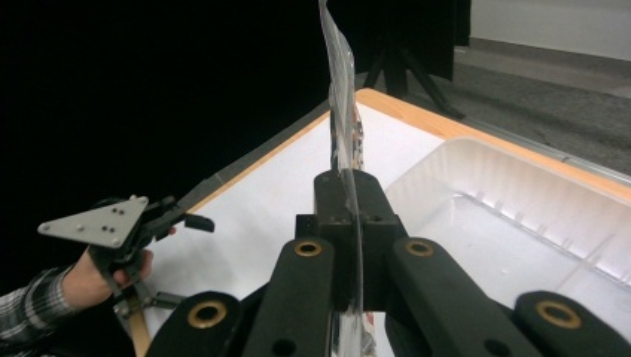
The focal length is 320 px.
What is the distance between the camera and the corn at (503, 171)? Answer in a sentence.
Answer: I can't see the corn here.
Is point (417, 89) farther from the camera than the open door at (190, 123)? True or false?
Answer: I'd need a view that shows the open door, and this one doesn't.
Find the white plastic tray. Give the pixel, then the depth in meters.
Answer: (521, 223), 0.38 m
